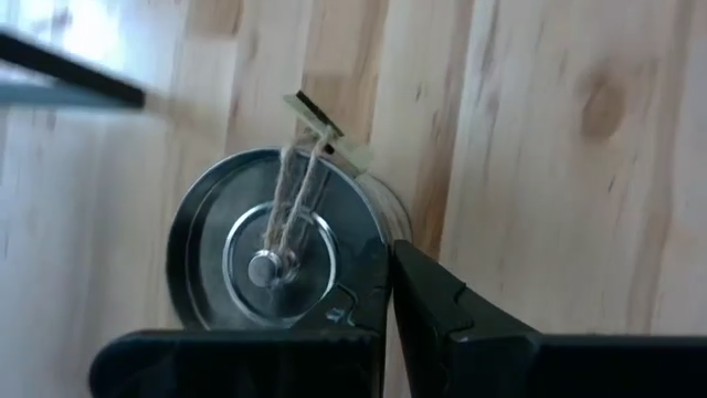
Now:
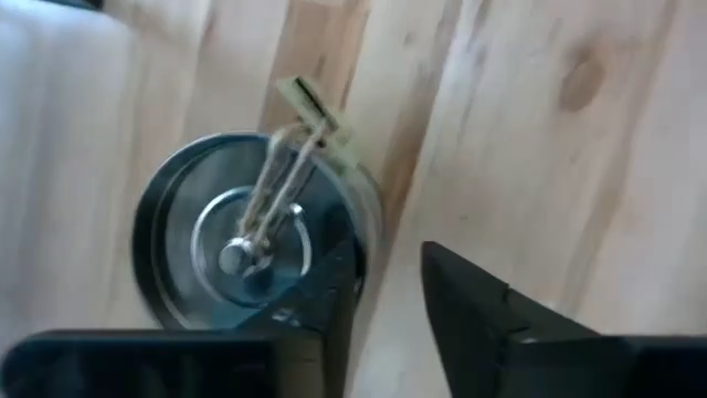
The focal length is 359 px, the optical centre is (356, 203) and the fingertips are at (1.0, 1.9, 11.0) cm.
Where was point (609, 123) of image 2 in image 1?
[641, 145]
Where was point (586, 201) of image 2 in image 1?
[632, 228]
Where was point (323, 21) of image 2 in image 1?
[336, 90]
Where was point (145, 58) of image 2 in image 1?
[180, 144]
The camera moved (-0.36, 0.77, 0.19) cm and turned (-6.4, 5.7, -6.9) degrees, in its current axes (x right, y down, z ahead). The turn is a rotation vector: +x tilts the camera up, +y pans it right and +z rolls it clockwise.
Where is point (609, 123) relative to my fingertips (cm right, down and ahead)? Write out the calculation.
Match in image 1: (641, 145)
Lens distortion: small
Corrected for the turn = (641, 145) rotated by (6.4, -5.7, 6.9) degrees = (598, 140)
Parallax in y = 140 - 123 = 17 px
Pixels from centre = 140 - 203 = -63 px
Depth = (focal length · move down - pixels from centre · move ahead) / parallax = (359 · 0.77 - (-63) · 0.19) / 17 = (276.43 - (-11.97)) / 17 = 288.4 / 17 = 17.0 cm
Right of the camera ≈ 12.2 cm
Down from the camera ≈ -3.8 cm
From the fingertips = (right, down, depth) - fingertips = (12.2, -3.8, 17.0) - (1.0, 1.9, 11.0) = (11.2, -5.7, 6.0) cm
If I closed now, would that point be between the fingertips? no
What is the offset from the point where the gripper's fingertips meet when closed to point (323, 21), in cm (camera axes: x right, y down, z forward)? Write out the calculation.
Match in image 1: (336, 90)
Lens distortion: small
Corrected for the turn = (336, 90) rotated by (6.4, -5.7, 6.9) degrees = (315, 39)
Parallax in y = 39 - 21 = 18 px
Pixels from centre = 39 - 203 = -164 px
Depth = (focal length · move down - pixels from centre · move ahead) / parallax = (359 · 0.77 - (-164) · 0.19) / 18 = (276.43 - (-31.16)) / 18 = 307.59 / 18 = 17.1 cm
Right of the camera = (x - centre x) · depth / focal length = (323 - 356) · 17.1 / 359 = -1.6 cm
Down from the camera = (y - centre y) · depth / focal length = (21 - 203) · 17.1 / 359 = -8.7 cm
From the fingertips = (right, down, depth) - fingertips = (-1.6, -8.7, 17.1) - (1.0, 1.9, 11.0) = (-2.6, -10.6, 6.1) cm
If I closed now, would that point be between the fingertips? no
